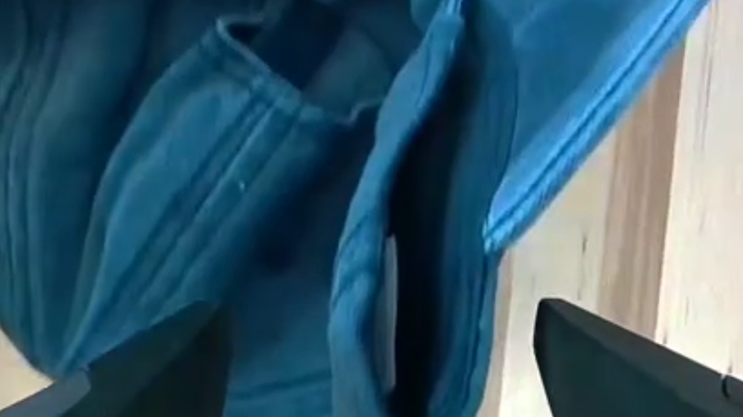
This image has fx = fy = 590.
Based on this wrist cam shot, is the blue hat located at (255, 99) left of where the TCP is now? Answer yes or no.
Yes.
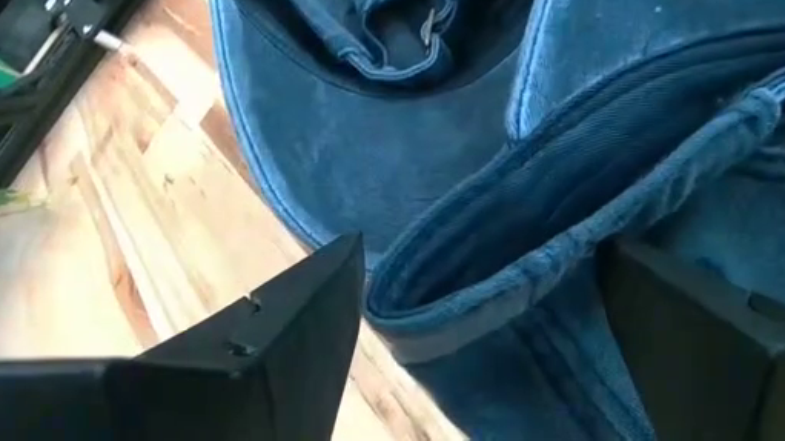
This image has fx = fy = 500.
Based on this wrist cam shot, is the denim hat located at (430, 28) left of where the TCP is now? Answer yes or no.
Yes.
